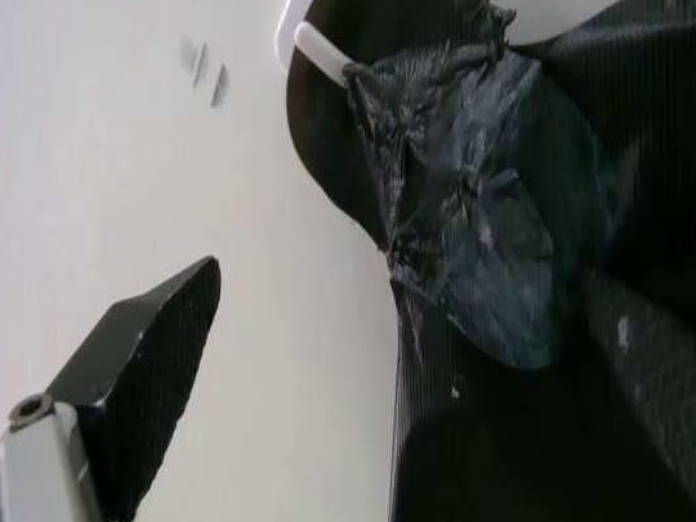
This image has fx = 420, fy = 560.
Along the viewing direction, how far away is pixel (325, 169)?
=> Roughly 14.1 cm from the viewpoint.
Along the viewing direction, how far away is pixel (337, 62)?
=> Roughly 12.7 cm from the viewpoint.
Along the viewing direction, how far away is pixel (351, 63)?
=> Roughly 12.6 cm from the viewpoint.
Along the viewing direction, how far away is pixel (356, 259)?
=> Roughly 18.0 cm from the viewpoint.
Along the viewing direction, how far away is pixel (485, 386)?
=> Roughly 12.9 cm from the viewpoint.
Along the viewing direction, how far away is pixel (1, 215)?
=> Roughly 28.7 cm from the viewpoint.
